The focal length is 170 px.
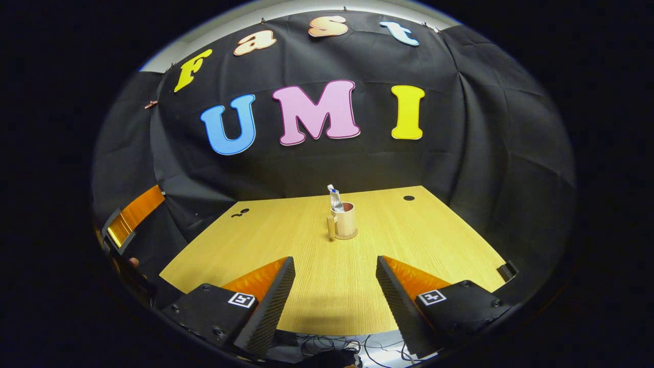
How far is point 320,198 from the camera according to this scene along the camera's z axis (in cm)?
82.4

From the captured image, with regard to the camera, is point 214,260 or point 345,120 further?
point 345,120

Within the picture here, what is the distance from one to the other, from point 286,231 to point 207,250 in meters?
0.338

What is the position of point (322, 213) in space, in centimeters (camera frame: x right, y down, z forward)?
(-2.2, 11.6, 67.6)

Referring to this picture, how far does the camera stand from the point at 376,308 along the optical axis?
0.244 meters

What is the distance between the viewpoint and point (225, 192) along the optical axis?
841mm

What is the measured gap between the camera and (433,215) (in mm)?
543

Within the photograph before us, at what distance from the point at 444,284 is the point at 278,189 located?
0.840m

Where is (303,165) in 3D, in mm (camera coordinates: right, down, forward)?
(-118, -124, 770)

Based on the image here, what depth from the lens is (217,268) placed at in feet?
1.228

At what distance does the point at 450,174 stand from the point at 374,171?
0.442 meters

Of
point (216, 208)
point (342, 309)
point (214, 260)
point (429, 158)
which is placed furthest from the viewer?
point (216, 208)

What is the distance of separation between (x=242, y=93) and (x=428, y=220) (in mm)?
1006

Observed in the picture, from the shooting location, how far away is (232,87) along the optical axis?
540 millimetres

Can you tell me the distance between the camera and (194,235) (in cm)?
79.5

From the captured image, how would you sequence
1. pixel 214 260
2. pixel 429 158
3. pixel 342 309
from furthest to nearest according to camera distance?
pixel 429 158 > pixel 214 260 > pixel 342 309

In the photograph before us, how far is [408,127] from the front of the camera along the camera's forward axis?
2.148 feet

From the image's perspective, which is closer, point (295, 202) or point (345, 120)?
point (345, 120)

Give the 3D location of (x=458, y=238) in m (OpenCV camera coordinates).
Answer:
(0.421, 0.184, 0.384)

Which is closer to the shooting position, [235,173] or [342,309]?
[342,309]

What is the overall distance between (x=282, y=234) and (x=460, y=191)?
34.85 inches

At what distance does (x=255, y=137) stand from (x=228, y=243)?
0.539 metres

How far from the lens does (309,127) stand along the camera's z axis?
0.671 metres
